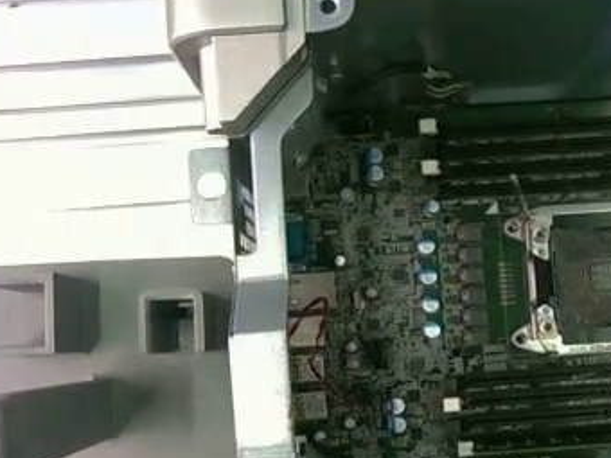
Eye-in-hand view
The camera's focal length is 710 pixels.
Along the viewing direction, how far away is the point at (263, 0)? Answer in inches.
8.7 inches.

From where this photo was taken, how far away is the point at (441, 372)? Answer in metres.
0.347 metres.

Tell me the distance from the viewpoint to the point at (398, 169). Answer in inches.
14.3 inches.

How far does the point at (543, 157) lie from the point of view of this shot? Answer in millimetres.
357 millimetres.

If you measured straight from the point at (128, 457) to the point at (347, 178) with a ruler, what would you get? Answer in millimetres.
182 millimetres.

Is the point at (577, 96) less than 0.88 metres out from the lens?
Yes.

